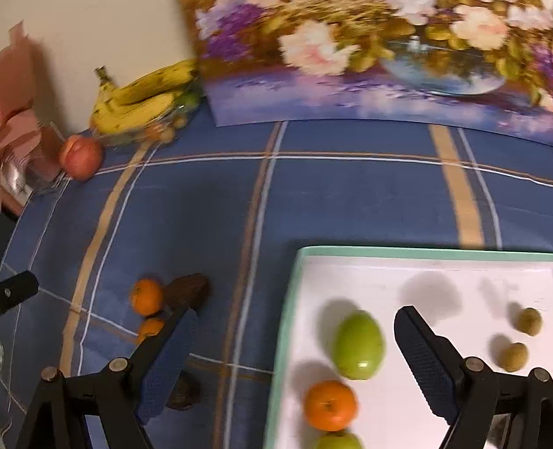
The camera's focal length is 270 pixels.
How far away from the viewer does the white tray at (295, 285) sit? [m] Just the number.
0.203
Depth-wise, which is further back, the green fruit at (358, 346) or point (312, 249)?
point (312, 249)
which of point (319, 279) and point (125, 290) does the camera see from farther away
point (125, 290)
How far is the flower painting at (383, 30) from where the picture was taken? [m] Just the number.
0.226
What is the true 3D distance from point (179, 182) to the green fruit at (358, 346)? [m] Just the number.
0.277
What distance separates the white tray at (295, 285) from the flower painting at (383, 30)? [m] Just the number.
0.284
